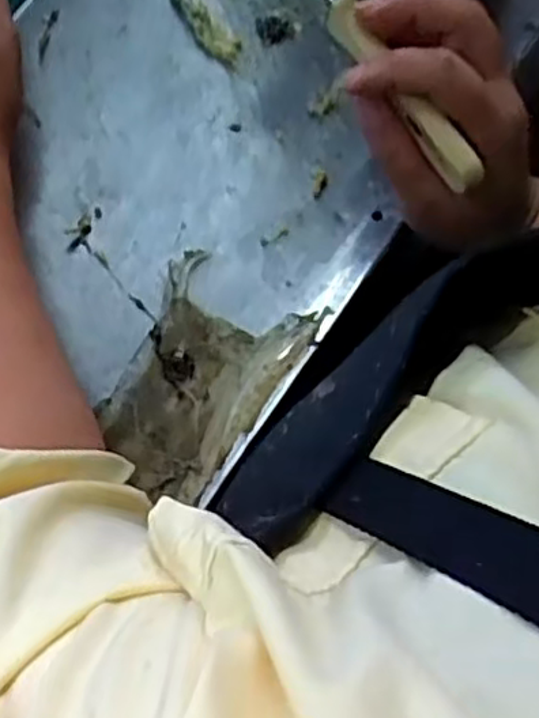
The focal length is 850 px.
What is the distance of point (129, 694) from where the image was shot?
18.0 centimetres

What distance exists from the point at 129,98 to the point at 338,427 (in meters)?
0.27

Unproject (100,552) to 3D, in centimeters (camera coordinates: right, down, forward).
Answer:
(-4.9, 5.6, 23.7)

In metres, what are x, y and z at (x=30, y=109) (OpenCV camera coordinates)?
(-0.122, -0.126, 0.436)

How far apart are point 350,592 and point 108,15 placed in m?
0.37

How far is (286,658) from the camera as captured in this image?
6.07 inches

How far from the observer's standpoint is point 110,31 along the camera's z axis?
0.46 m

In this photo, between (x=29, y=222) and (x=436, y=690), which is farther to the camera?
(x=29, y=222)

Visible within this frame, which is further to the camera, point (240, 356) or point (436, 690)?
point (240, 356)

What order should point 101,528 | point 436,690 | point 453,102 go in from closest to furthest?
point 436,690, point 101,528, point 453,102

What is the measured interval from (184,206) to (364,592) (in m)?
0.29

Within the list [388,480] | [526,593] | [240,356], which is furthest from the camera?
[240,356]

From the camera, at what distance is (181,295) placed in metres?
0.44

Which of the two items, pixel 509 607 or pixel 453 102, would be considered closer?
pixel 509 607

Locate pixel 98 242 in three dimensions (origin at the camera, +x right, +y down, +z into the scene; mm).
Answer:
(-88, -59, 437)

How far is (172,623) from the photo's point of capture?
203mm

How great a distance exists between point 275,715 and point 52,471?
0.14 metres

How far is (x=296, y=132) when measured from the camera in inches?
18.49

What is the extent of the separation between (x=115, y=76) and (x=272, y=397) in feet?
0.63

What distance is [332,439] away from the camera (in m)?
0.26

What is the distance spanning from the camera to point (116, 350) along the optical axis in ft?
1.39

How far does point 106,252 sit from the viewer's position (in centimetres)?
43.7

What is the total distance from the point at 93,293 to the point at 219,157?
0.328 feet
